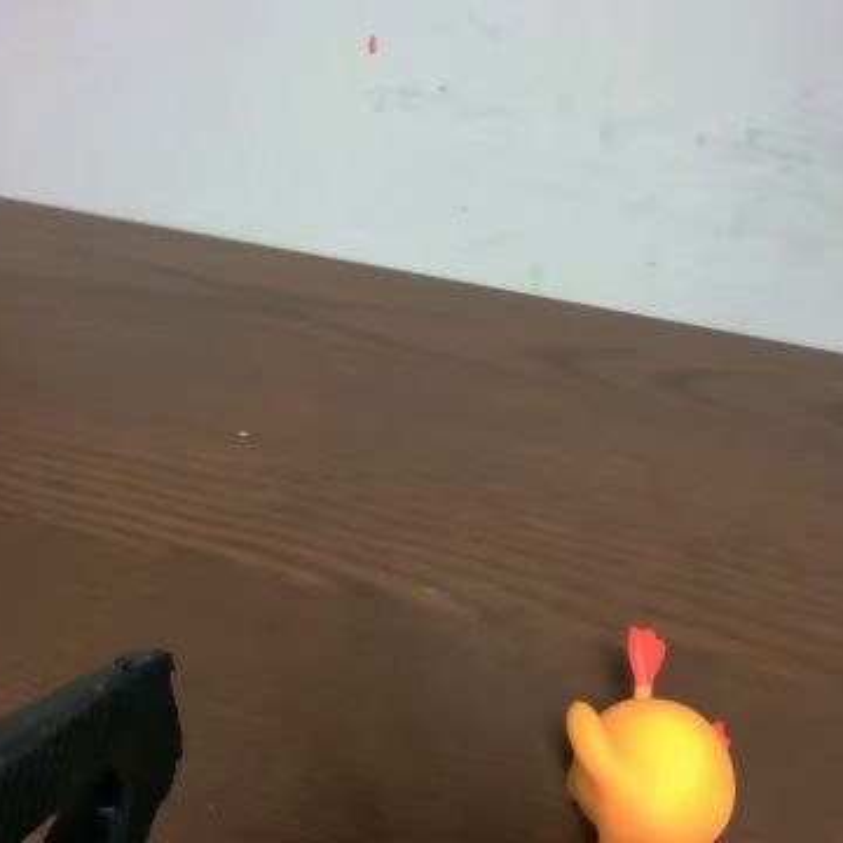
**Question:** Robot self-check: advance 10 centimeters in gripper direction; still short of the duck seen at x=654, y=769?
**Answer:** no

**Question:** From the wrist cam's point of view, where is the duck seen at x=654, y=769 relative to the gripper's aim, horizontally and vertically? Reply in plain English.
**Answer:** The alignment correction needed for the duck seen at x=654, y=769 in the end effector's frame is 3.7 centimeters right and 11.8 centimeters down.

